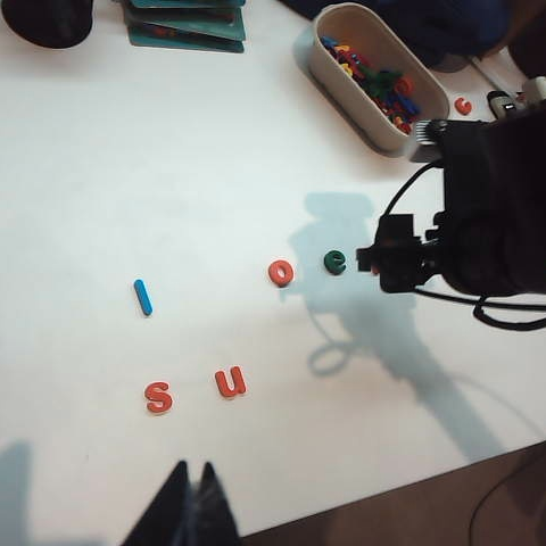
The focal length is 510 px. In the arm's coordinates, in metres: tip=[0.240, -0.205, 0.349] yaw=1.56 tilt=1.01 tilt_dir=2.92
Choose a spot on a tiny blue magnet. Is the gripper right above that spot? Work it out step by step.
Tiny blue magnet: pixel (139, 287)
Where the gripper would land: (81, 520)
Offset right in the image ≈ 0.018 m
Offset up in the image ≈ 0.178 m
Image right, in the arm's axes = (cos(yaw), sin(yaw)) = (cos(1.56), sin(1.56)) = (0.011, 1.000)
Image up, in the arm's axes = (-sin(yaw), cos(yaw)) = (-1.000, 0.011)
Move = offset right × image right + offset up × image up = 0.018 × (0.011, 1.000) + 0.178 × (-1.000, 0.011) = (-0.178, 0.020) m
New position = tip + move = (0.240, -0.205) + (-0.178, 0.020) = (0.062, -0.185) m
Distance to move = √((-0.178)² + 0.020²) = 0.179 m
Lined up (within 0.02 m)? 0.179 ≥ 0.02, so no
